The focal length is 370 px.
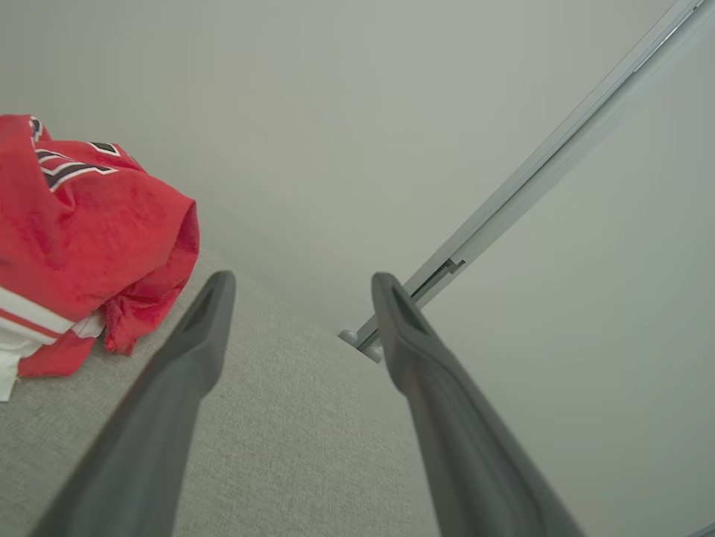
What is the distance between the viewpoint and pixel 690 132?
0.643 metres

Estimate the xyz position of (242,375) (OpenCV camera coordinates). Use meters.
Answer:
(-0.097, 0.091, 0.302)

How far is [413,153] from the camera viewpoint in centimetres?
65.2

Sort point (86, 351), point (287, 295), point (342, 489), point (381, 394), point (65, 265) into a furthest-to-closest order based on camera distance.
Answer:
point (287, 295), point (381, 394), point (342, 489), point (86, 351), point (65, 265)

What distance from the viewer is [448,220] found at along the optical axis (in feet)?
2.306

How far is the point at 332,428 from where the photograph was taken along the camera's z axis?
330 millimetres

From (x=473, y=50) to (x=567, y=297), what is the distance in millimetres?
497

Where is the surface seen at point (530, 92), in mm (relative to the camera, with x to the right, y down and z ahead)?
(282, -287, 619)

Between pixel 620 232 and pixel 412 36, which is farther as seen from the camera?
pixel 620 232

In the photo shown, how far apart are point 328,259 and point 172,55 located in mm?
458

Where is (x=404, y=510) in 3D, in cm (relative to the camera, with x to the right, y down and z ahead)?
(3.8, 20.3, 31.4)

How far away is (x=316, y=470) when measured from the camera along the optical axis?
281 millimetres

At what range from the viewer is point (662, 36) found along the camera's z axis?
575 millimetres

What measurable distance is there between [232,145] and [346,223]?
0.842 ft

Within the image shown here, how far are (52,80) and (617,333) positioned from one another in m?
1.202

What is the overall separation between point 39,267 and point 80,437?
0.318 ft

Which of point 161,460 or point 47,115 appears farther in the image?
point 47,115

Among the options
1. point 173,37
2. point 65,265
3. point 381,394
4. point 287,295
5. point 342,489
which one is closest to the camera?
point 65,265

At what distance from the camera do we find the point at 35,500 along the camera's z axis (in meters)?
0.153

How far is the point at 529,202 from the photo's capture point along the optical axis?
693 mm

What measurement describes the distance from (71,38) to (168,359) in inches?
31.31

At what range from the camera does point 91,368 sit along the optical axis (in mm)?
217
